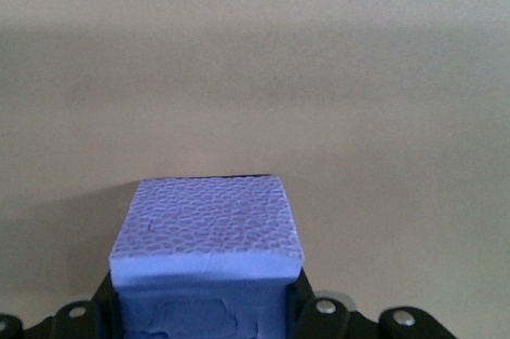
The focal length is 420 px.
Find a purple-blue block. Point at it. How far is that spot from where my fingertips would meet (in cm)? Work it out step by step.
Where the fingertips would meet: pixel (209, 266), depth ~ 16.4 cm
Purple-blue block: pixel (206, 255), depth ~ 12.1 cm
Forward = object depth - fingertip depth = 12.1 - 16.4 = -4.3 cm
Right of the fingertips ~ 0.2 cm
Down from the fingertips ~ -1.9 cm
Distance = sqrt(forward**2 + right**2 + down**2) = sqrt((-4.3)**2 + 0.2**2 + (-1.9)**2) = 4.7 cm
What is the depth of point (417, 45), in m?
0.172
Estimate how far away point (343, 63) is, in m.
0.171
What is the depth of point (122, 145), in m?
0.171
